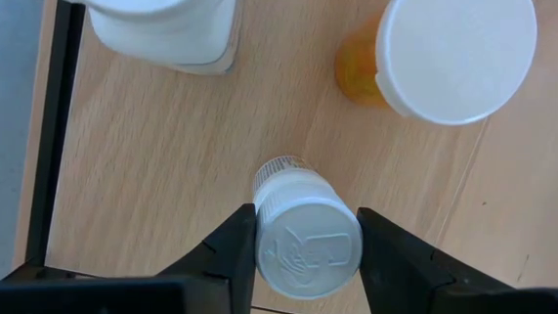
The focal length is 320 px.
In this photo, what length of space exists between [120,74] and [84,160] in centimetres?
5.3

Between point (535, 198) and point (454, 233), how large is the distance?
0.213ft

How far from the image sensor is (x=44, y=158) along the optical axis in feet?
0.54

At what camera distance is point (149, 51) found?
8.9cm

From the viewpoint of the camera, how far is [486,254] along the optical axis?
230mm

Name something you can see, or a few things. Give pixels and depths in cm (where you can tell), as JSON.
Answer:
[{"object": "white bottle", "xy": [159, 22], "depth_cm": 7.5}, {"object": "white cap", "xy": [448, 51], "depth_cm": 9.1}, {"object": "small clear bottle", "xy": [300, 228]}]

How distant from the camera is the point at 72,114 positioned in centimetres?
17.3

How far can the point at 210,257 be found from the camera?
0.07 m

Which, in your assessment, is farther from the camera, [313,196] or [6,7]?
[6,7]

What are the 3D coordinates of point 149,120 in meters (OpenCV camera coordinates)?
(-0.073, -0.020, 0.179)

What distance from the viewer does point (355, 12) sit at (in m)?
0.17

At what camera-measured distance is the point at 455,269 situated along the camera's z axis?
63 millimetres

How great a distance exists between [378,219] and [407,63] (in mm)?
46

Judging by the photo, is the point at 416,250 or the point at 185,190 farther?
the point at 185,190

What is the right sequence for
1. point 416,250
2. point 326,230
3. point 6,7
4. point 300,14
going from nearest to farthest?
1. point 416,250
2. point 326,230
3. point 300,14
4. point 6,7

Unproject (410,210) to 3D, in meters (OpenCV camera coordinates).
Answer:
(0.092, 0.037, 0.217)

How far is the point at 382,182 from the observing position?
0.683ft

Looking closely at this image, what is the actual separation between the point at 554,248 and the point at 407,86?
24.3 cm
